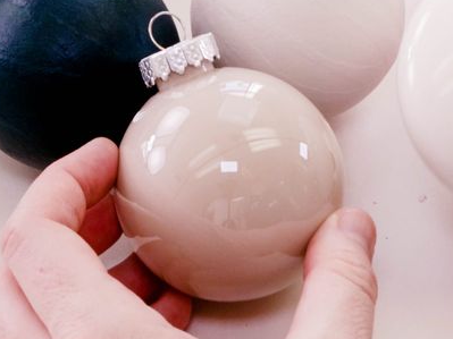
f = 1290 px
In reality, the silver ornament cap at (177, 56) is 2 centimetres wide.
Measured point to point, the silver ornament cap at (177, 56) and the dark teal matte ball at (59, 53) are 4 centimetres apart.
